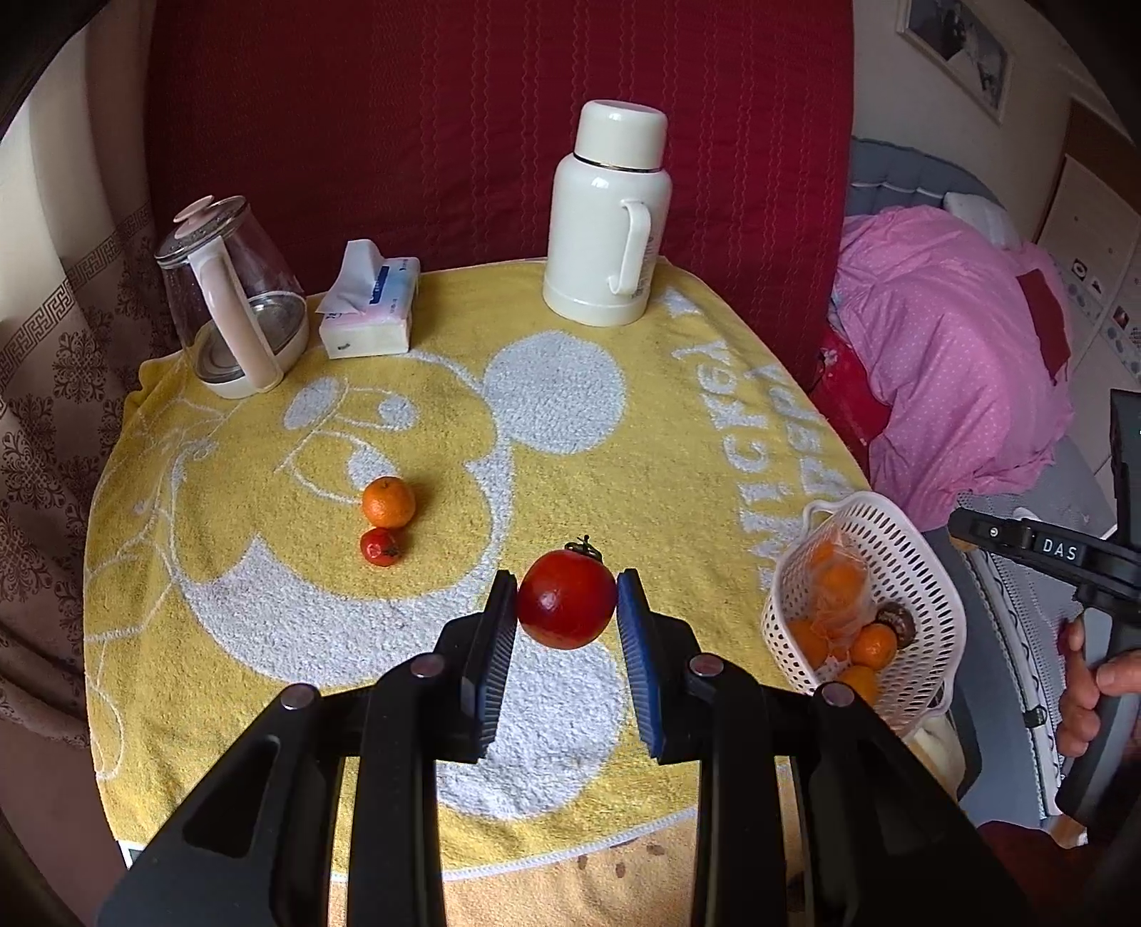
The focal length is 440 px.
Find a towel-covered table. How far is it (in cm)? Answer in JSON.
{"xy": [642, 443], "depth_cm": 38.1}
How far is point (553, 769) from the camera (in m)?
0.224
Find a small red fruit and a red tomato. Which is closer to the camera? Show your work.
Small red fruit: pixel (380, 547), depth ~ 28.1 cm
Red tomato: pixel (568, 600), depth ~ 11.6 cm
Comparison: 11.6 < 28.1
Closer: red tomato
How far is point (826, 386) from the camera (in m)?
1.192
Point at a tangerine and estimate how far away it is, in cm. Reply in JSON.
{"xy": [387, 501], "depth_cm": 29.2}
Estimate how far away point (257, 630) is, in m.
0.250
